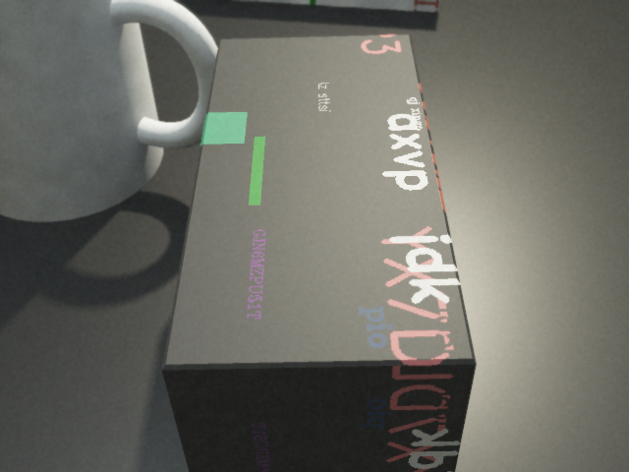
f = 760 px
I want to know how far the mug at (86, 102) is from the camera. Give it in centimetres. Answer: 26.2
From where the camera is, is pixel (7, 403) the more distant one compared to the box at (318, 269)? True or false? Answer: true
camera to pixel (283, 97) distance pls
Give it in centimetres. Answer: 21.4
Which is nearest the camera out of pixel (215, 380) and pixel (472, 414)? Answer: pixel (215, 380)
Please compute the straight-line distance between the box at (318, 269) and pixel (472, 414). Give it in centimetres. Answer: 8.5
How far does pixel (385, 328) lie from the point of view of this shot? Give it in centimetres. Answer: 15.2
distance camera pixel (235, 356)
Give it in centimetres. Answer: 14.8
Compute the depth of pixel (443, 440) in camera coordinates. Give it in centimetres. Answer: 16.4
